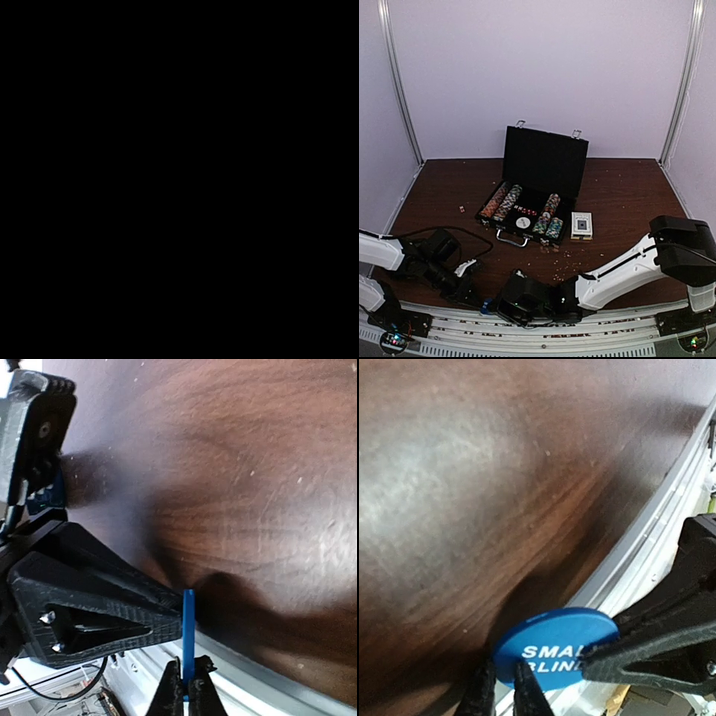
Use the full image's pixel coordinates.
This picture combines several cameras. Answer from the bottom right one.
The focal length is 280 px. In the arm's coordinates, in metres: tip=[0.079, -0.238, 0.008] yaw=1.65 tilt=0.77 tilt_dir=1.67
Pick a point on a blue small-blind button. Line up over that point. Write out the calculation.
Blue small-blind button: at (556, 644)
Spot straight below the gripper: (504, 673)
Gap right in the image ≈ 0.013 m
Gap up in the image ≈ 0.015 m
Image right, in the arm's axes = (cos(yaw), sin(yaw)) = (cos(1.65), sin(1.65)) = (-0.079, 0.997)
Image up, in the arm's axes = (-sin(yaw), cos(yaw)) = (-0.997, -0.079)
Move = gap right × image right + gap up × image up = 0.013 × (-0.079, 0.997) + 0.015 × (-0.997, -0.079) = (-0.016, 0.012) m
Target = tip + move = (0.079, -0.238) + (-0.016, 0.012) = (0.063, -0.226) m
Distance to move = √((-0.016)² + 0.012²) = 0.02000 m
Lined up before moving (within 0.02 m)? 0.02000 ≥ 0.02, so no
